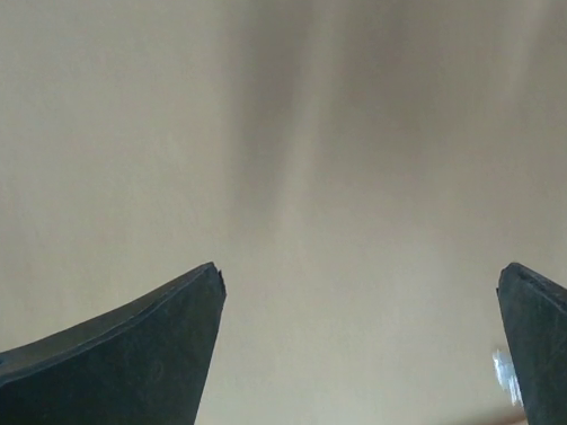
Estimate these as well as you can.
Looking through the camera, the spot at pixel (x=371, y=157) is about 0.21 m away.
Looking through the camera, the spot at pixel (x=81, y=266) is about 0.27 m away.
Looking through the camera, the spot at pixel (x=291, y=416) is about 0.26 m away.
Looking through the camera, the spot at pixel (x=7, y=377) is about 0.07 m away.
